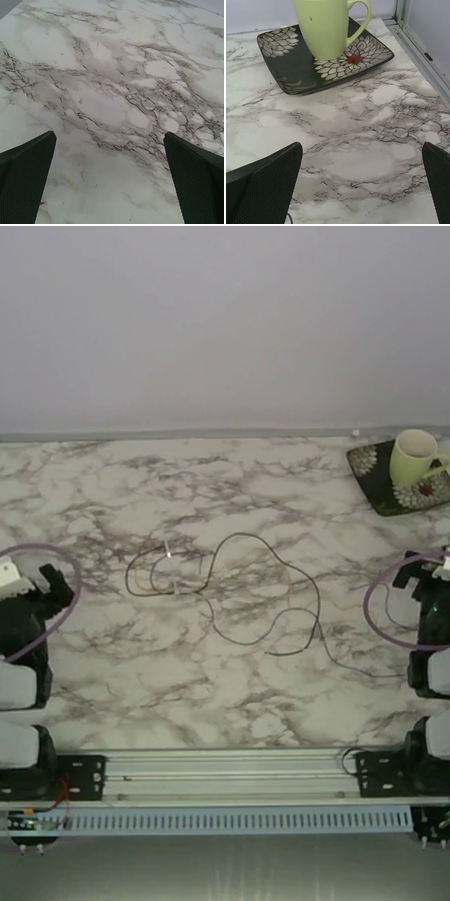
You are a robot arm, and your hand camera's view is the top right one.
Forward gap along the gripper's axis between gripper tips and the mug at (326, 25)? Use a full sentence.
The remaining forward travel before the fingers are even with the mug at (326, 25) is 8.5 in.
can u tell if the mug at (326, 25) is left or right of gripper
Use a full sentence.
Relative to the end effector, the mug at (326, 25) falls on the left.
